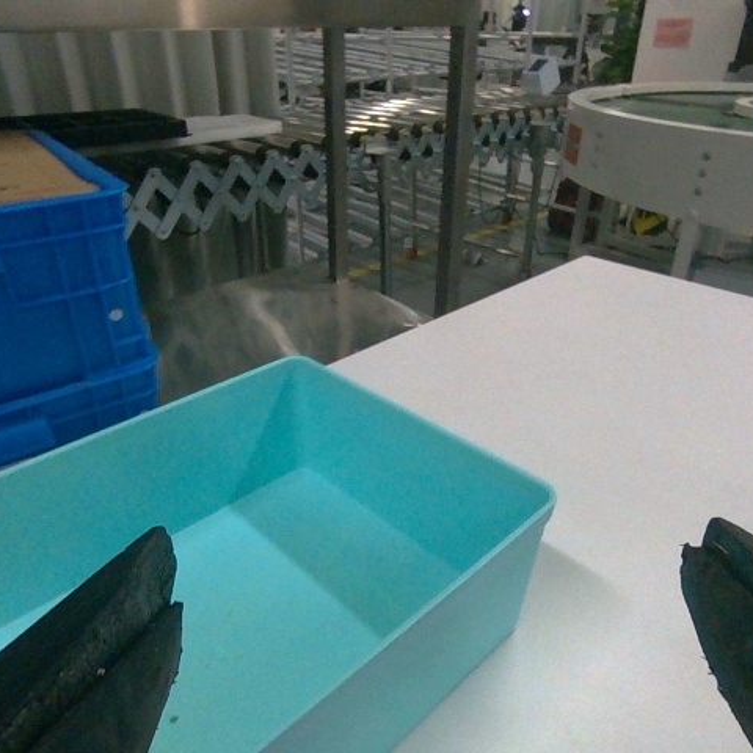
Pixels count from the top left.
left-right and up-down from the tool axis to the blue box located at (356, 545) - left by 1.0 inches and down by 9.9 inches
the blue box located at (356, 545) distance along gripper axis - 10.1 inches
